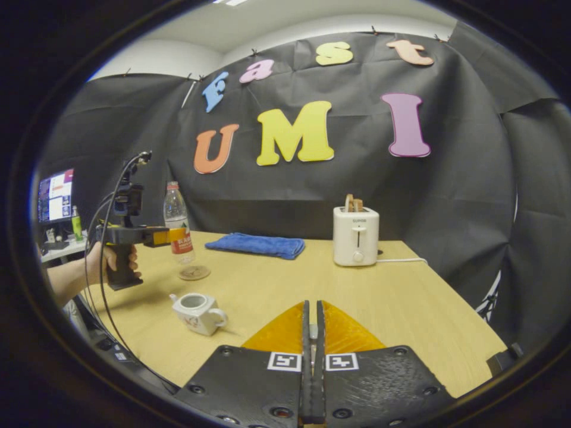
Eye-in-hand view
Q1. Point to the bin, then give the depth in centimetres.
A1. Bin not found

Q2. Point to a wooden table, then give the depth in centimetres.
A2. 422,308, 22 cm

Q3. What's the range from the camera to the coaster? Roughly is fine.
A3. Roughly 45 cm

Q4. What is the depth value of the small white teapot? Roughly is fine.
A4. Roughly 21 cm

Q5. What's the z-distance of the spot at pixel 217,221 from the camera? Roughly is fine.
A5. Roughly 91 cm

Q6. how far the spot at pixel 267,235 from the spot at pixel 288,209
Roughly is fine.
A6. Roughly 16 cm

